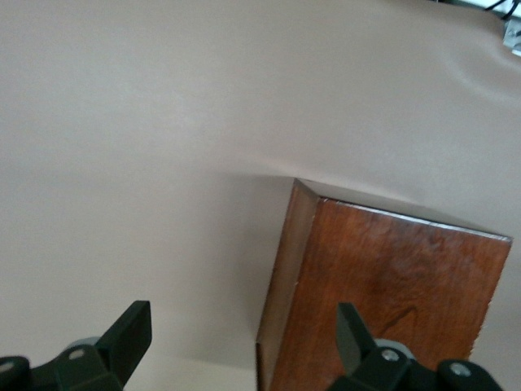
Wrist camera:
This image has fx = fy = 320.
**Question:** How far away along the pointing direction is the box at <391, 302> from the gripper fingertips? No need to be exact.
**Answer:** The box at <391, 302>: 23 centimetres.

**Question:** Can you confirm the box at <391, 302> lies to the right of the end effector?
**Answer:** yes

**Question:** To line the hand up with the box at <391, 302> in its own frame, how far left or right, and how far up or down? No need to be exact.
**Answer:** You'd move 17 centimetres right and 9 centimetres down.

